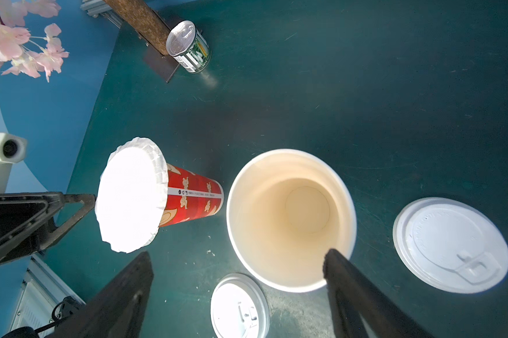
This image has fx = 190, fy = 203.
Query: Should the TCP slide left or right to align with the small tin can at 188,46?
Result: left
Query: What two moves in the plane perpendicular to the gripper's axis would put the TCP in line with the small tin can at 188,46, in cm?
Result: 9.3 to the left, 9.3 up
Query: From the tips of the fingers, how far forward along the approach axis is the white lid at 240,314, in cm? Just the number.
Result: 9.1
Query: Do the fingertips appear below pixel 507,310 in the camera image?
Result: no
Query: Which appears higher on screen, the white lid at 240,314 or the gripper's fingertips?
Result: the gripper's fingertips
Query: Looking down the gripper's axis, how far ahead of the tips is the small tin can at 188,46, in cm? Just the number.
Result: 36.7
